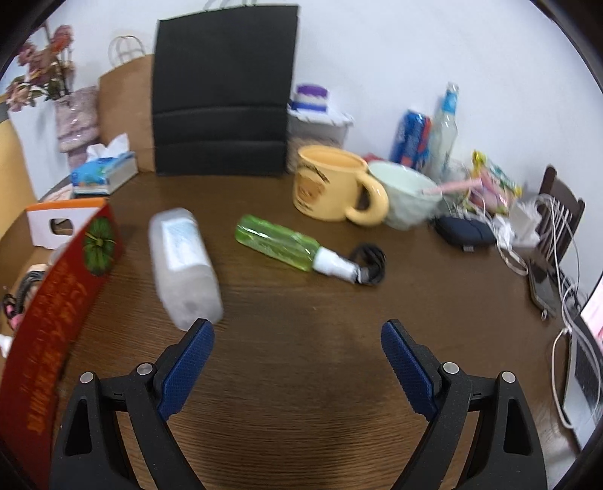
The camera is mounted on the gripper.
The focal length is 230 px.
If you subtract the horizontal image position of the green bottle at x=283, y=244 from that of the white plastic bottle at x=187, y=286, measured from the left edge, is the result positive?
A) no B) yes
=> A
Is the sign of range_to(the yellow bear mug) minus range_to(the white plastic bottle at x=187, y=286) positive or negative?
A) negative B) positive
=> B
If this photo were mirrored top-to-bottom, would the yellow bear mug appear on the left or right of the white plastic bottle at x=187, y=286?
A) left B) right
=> B
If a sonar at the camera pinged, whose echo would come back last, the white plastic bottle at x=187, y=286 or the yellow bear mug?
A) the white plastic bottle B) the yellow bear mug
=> B
